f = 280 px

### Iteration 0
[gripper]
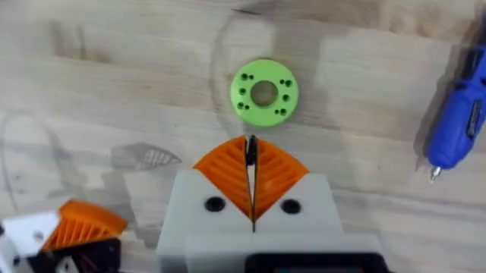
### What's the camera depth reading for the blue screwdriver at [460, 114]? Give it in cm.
34.3 cm

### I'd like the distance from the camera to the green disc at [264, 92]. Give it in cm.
37.9 cm

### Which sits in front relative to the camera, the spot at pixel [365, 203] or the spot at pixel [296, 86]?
The spot at pixel [296, 86]


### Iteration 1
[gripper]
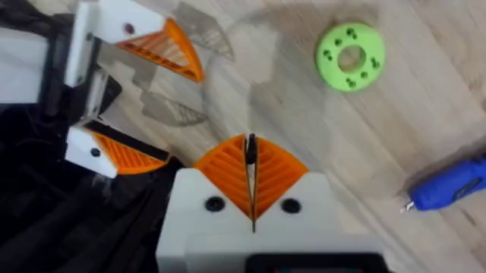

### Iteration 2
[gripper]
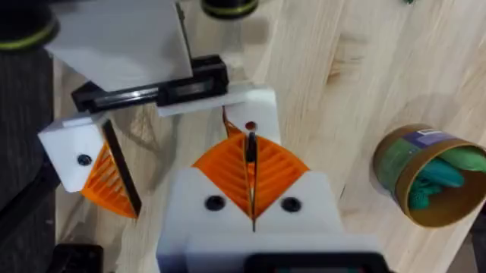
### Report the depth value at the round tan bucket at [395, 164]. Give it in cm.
40.7 cm

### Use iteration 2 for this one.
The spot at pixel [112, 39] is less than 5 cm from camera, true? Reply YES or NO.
NO

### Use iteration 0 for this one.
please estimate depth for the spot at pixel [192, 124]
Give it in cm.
39.8 cm


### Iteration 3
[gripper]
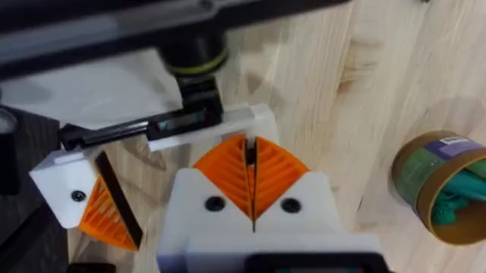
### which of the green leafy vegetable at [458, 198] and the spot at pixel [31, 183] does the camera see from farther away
The spot at pixel [31, 183]

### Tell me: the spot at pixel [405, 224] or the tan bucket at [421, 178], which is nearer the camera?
The tan bucket at [421, 178]

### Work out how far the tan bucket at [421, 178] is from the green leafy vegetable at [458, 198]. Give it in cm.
6.7 cm

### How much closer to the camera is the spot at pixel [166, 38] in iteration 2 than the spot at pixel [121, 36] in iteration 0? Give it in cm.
23.5 cm

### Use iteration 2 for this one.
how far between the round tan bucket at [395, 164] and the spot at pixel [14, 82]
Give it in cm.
140.2 cm


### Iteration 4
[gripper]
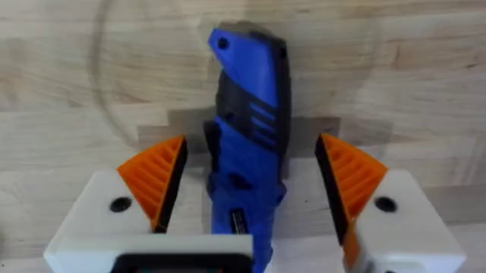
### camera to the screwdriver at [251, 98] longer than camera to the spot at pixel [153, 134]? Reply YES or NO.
NO

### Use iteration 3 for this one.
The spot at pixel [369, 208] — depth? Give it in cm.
46.1 cm

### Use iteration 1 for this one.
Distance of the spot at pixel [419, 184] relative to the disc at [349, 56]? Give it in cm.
24.9 cm

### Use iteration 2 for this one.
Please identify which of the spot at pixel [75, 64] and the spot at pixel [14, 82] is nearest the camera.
The spot at pixel [75, 64]

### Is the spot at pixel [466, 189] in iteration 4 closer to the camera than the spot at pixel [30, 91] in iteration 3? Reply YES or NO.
NO

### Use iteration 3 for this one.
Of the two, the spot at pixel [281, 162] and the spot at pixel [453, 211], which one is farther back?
The spot at pixel [453, 211]

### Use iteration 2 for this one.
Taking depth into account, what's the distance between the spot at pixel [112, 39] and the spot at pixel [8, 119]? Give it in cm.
144.1 cm

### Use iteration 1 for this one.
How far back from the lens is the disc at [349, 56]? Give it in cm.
38.9 cm

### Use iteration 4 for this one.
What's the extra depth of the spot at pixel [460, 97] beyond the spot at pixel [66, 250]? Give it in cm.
9.7 cm

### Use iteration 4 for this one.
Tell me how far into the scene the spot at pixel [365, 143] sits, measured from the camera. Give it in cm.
21.3 cm

